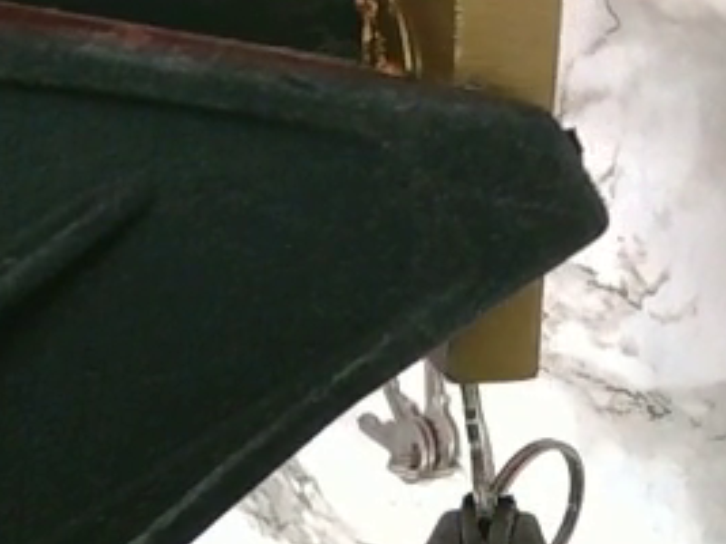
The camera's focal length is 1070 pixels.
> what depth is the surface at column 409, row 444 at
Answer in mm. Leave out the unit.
322
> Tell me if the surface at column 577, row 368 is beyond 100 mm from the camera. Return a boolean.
true
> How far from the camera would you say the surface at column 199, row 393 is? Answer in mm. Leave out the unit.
88
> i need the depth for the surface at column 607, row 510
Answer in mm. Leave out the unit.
257
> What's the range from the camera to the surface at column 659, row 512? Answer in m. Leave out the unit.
0.244
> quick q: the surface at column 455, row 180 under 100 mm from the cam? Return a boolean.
true
